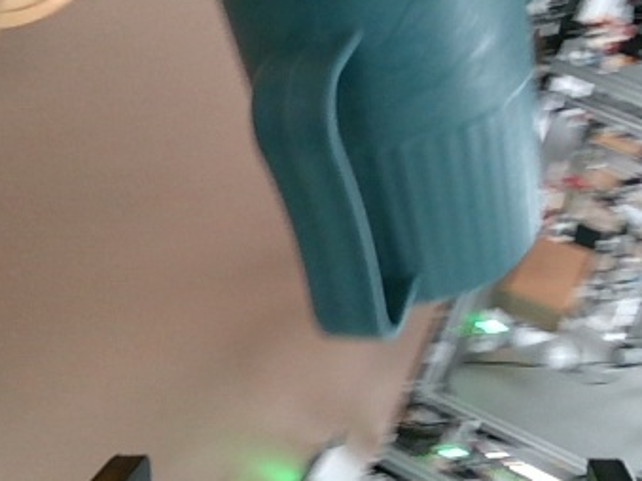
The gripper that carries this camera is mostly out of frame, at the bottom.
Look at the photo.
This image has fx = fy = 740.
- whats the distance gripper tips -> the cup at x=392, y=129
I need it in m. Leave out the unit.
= 0.078
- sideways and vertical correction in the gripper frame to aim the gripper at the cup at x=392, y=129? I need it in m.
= right by 0.004; up by 0.076
